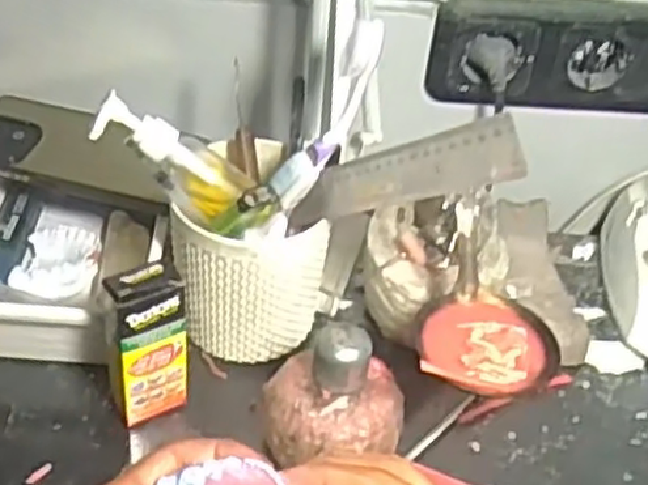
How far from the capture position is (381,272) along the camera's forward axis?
55.5 cm

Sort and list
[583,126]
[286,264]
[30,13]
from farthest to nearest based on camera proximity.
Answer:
[583,126], [30,13], [286,264]

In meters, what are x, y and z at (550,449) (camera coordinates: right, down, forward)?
(0.131, 0.121, 0.544)

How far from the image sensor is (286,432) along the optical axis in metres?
0.487

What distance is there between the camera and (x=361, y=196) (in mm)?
468

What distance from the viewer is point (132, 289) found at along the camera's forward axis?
46.0cm

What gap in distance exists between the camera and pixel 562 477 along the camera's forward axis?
530 millimetres

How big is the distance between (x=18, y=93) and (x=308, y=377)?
1.017 ft

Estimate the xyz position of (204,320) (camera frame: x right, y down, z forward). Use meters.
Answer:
(-0.072, 0.048, 0.548)

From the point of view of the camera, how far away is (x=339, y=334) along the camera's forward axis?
47.9 cm

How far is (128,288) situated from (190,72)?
8.88 inches

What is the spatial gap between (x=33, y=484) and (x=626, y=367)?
37.3 centimetres

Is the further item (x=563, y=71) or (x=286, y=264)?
(x=563, y=71)

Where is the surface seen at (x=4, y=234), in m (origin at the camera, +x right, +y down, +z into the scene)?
(-0.215, -0.005, 0.598)

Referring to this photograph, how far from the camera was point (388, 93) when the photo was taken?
64.1 cm

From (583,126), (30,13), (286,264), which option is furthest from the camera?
(583,126)

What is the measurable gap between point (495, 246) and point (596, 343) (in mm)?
112

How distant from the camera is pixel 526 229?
65.1 centimetres

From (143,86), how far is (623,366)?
14.72 inches

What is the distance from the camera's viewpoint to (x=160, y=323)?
18.88 inches

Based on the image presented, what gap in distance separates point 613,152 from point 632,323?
0.538 feet

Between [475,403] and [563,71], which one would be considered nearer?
[475,403]
